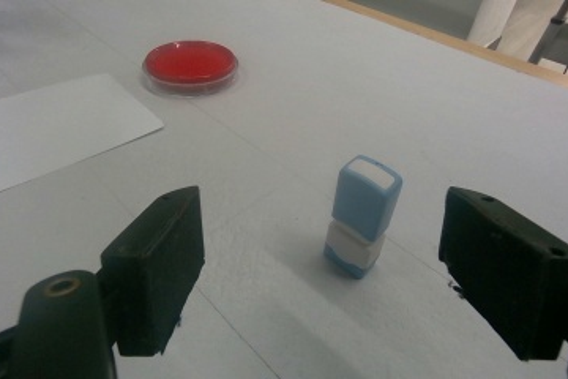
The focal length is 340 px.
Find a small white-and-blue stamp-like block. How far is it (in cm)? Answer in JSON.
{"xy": [369, 185], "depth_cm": 13.4}
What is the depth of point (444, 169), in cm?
23.7
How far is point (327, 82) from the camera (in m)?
0.312
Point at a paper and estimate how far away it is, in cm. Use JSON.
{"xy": [27, 133], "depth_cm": 23.1}
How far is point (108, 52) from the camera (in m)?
0.326
